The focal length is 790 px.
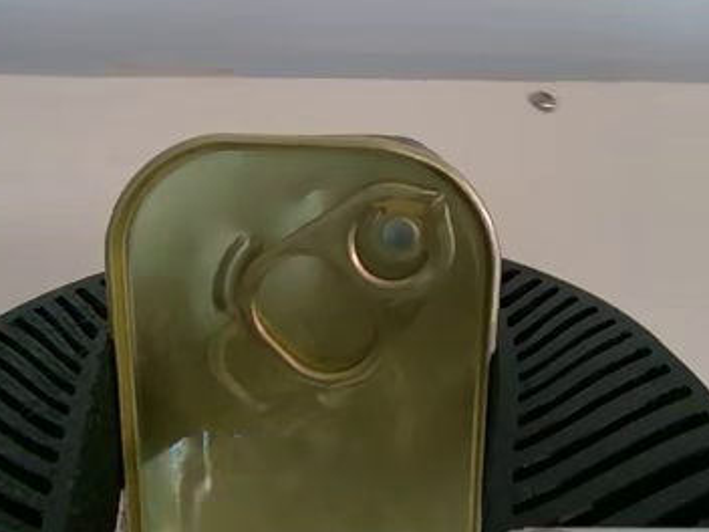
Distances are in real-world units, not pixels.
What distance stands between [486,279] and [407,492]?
1.26 inches

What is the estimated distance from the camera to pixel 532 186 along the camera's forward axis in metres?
0.35

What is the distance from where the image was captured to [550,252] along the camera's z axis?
0.33 metres

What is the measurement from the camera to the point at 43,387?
100 millimetres

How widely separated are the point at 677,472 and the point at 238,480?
59 mm

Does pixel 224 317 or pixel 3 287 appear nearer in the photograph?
pixel 224 317

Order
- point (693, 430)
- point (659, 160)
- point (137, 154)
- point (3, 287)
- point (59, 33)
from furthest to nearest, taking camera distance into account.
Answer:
point (659, 160) > point (59, 33) > point (137, 154) > point (3, 287) > point (693, 430)

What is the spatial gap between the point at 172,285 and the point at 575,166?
0.30m

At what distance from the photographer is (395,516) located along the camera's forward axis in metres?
0.11

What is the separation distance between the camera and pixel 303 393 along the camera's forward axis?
4.28 inches

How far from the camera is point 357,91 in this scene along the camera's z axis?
0.36 m

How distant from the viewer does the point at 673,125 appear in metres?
0.42

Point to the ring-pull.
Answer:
[399,234]

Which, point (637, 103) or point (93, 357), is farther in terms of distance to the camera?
point (637, 103)

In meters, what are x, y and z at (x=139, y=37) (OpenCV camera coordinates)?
(-0.098, -0.105, 0.360)

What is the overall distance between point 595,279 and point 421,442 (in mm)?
235

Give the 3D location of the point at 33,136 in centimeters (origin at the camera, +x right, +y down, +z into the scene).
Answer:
(-11.8, -4.8, 28.8)

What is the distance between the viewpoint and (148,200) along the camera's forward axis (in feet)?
0.34
